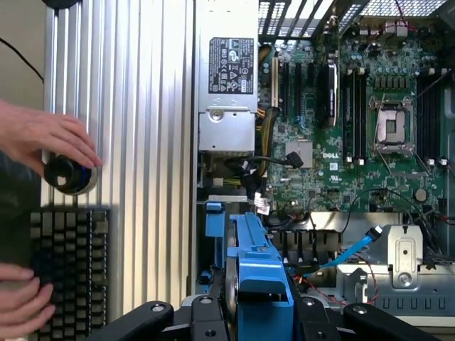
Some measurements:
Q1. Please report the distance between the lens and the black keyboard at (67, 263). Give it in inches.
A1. 17.5 inches

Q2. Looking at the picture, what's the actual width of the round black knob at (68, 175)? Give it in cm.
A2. 5.6 centimetres

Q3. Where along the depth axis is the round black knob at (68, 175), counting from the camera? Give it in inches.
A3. 16.8 inches

